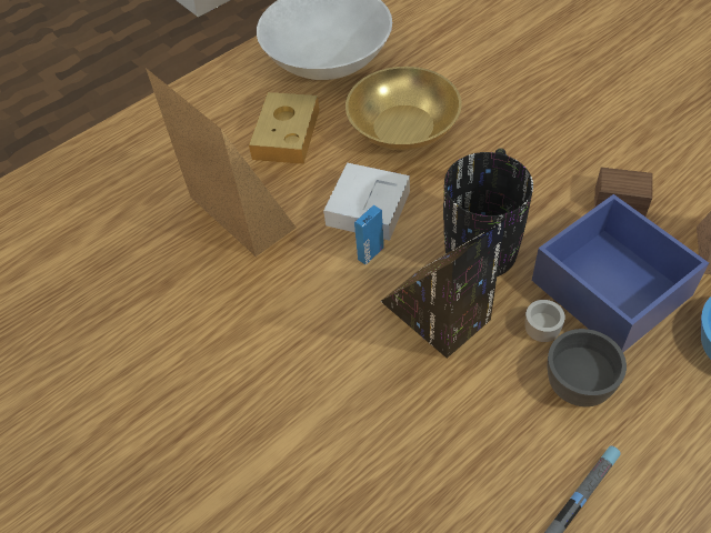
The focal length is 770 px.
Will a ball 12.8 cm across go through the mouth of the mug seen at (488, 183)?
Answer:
no
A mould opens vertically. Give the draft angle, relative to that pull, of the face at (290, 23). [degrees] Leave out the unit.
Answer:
40
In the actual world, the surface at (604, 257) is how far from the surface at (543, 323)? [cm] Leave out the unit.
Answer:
10.0
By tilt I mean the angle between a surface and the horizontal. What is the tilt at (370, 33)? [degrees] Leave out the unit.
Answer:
45
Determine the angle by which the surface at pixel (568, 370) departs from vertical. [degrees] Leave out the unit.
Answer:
90
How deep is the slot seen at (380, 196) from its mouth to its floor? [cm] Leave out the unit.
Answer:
0.4
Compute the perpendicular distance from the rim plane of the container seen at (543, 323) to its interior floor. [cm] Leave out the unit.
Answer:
1.5
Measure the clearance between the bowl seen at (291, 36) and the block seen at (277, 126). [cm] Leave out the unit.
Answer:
2.3
